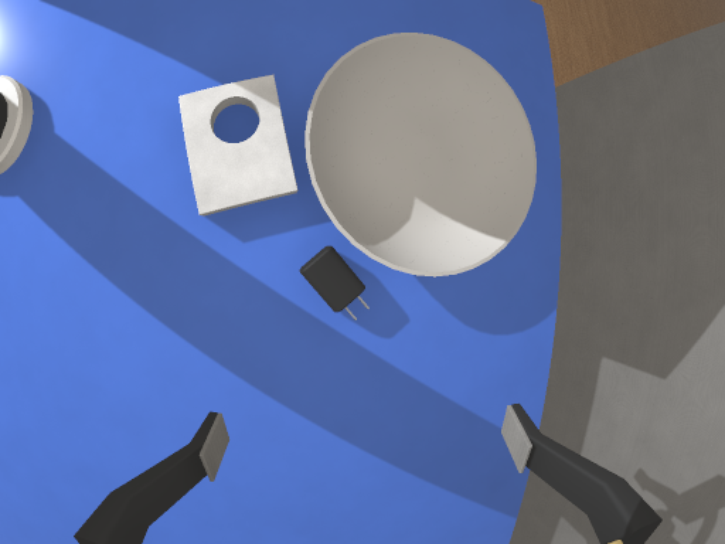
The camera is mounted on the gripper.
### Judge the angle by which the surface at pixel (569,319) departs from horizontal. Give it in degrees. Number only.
90

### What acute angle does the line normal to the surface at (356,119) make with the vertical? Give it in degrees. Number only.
29

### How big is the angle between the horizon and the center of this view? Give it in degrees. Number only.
75

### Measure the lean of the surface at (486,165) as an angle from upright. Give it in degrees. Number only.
55

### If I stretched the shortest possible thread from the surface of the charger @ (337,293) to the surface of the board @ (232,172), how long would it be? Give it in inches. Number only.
1.8

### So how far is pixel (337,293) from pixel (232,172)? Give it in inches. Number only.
4.5

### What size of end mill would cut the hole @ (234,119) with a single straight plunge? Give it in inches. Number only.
1.4

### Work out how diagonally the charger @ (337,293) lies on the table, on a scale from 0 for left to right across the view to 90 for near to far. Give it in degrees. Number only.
51

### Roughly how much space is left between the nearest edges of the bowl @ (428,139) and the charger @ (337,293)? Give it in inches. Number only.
0.8

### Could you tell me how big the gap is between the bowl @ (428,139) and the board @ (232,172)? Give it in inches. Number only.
0.8

